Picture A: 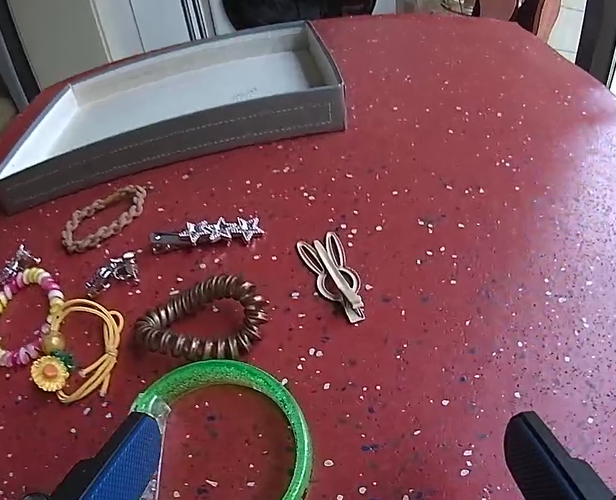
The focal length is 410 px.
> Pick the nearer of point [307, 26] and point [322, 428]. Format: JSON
{"answer": "point [322, 428]"}
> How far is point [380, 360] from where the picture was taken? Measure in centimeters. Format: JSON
{"answer_cm": 16.0}
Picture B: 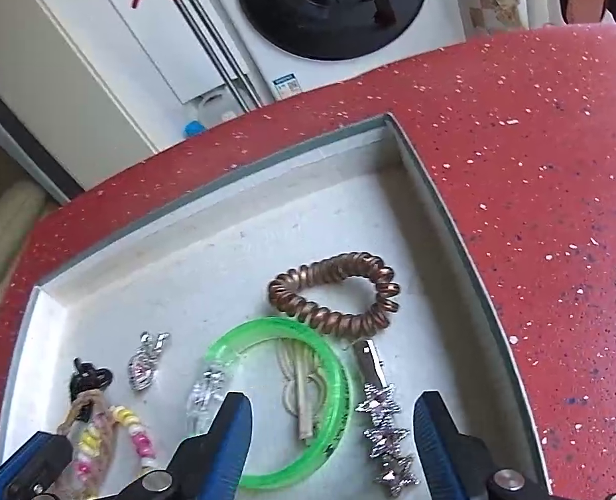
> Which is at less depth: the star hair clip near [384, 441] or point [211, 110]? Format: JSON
{"answer": "star hair clip near [384, 441]"}
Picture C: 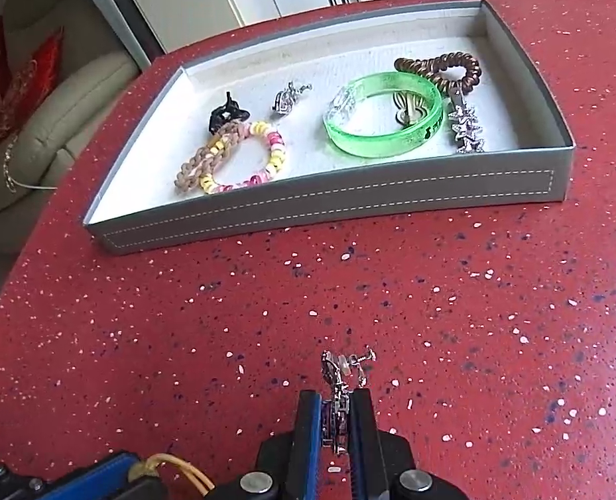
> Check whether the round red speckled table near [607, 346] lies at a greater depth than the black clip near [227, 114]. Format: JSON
{"answer": false}
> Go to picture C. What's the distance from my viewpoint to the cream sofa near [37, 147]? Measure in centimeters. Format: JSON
{"answer_cm": 84.5}
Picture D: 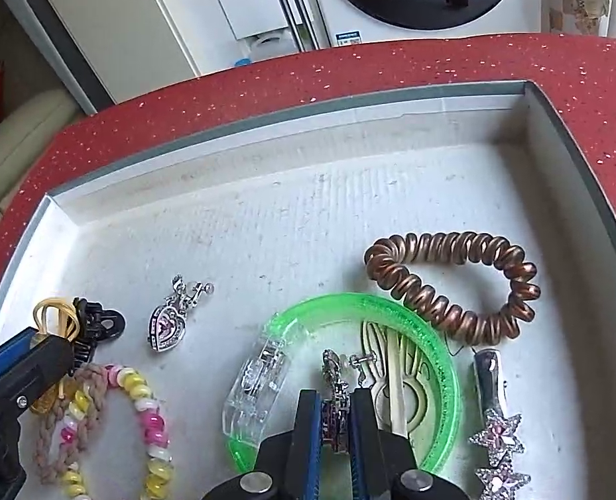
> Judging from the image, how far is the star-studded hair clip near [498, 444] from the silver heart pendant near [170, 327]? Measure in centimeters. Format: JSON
{"answer_cm": 13.1}
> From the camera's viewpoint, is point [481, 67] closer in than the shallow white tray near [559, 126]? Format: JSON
{"answer": false}
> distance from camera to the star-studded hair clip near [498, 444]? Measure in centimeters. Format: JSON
{"answer_cm": 9.7}
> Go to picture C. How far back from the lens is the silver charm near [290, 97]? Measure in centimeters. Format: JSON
{"answer_cm": 29.4}
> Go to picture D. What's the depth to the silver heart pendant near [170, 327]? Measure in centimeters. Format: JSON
{"answer_cm": 16.1}
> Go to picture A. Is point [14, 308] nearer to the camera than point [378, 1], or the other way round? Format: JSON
{"answer": "point [14, 308]"}
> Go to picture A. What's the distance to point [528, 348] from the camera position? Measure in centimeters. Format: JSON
{"answer_cm": 15.3}
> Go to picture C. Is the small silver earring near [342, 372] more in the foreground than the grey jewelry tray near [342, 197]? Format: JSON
{"answer": true}
